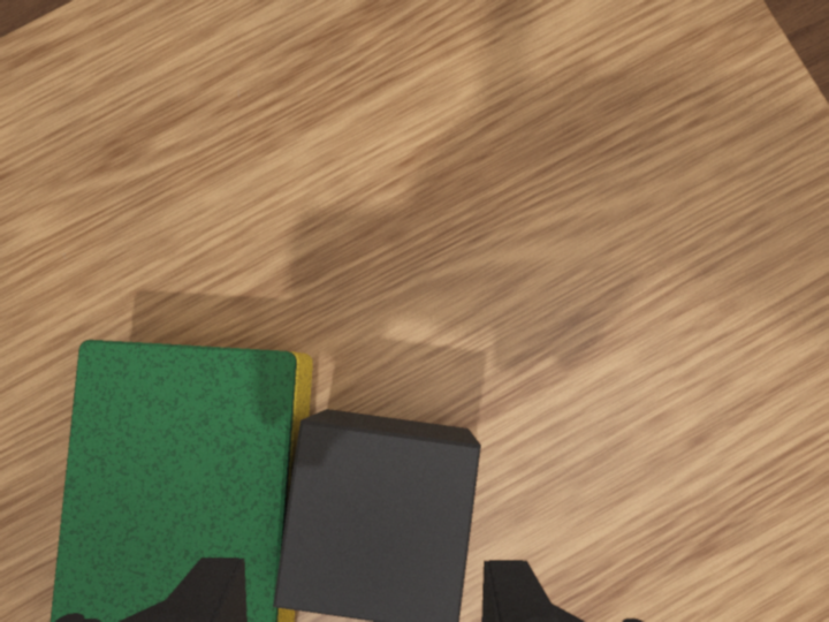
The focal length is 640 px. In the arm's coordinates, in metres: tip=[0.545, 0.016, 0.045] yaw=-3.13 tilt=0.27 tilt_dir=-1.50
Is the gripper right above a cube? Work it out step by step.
Cube: pixel (378, 518)
Where the gripper would land: (382, 534)
Offset right in the picture ~ -0.001 m
Offset up in the picture ~ 0.005 m
Picture right, in the arm's axes = (cos(yaw), sin(yaw)) = (cos(-3.13), sin(-3.13)) = (-1.000, -0.012)
Picture up, in the arm's axes = (-sin(yaw), cos(yaw)) = (0.012, -1.000)
Move = offset right * picture right + offset up * picture up = -0.001 * (-1.000, -0.012) + 0.005 * (0.012, -1.000) = (0.001, -0.005) m
Target = tip + move = (0.545, 0.016) + (0.001, -0.005) = (0.546, 0.011) m
Length of the move = sqrt(0.001**2 + (-0.005)**2) = 0.005 m
Lined up (within 0.02 m)? 0.005 < 0.02, so yes
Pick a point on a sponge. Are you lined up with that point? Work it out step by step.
Sponge: pixel (176, 472)
Where the gripper would land: (382, 534)
Offset right in the picture ~ -0.066 m
Offset up in the picture ~ 0.014 m
Picture right, in the arm's axes = (cos(yaw), sin(yaw)) = (cos(-3.13), sin(-3.13)) = (-1.000, -0.012)
Picture up, in the arm's axes = (-sin(yaw), cos(yaw)) = (0.012, -1.000)
Move = offset right * picture right + offset up * picture up = -0.066 * (-1.000, -0.012) + 0.014 * (0.012, -1.000) = (0.066, -0.013) m
Target = tip + move = (0.545, 0.016) + (0.066, -0.013) = (0.611, 0.003) m
Length of the move = sqrt(0.066**2 + (-0.013)**2) = 0.067 m
Lined up (within 0.02 m)? 0.067 >= 0.02, so no
